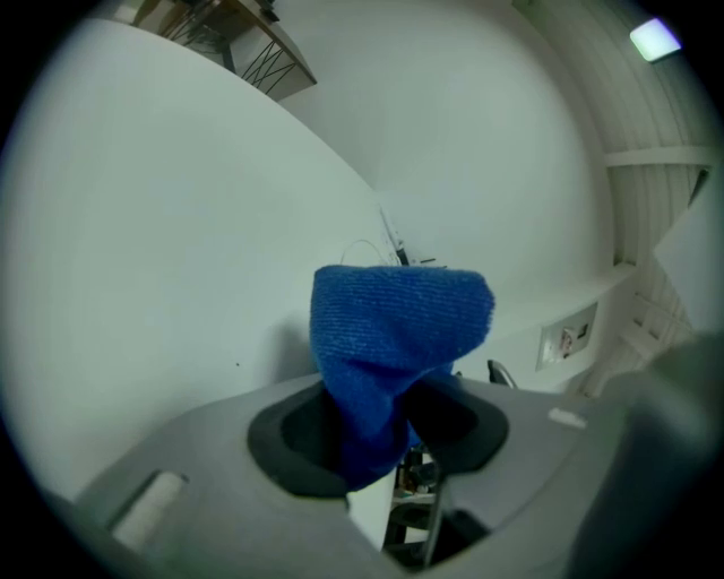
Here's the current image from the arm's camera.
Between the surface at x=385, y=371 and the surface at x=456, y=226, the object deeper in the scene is the surface at x=456, y=226.
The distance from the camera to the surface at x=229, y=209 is 9 centimeters.
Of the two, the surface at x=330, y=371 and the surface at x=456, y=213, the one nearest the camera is the surface at x=330, y=371.
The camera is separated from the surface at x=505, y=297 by 95 centimeters.
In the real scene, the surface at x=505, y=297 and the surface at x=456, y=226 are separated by 59 centimeters, point to point.
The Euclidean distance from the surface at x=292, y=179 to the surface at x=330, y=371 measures 21 centimeters.
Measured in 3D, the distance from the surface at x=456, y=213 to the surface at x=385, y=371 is 104 centimeters.
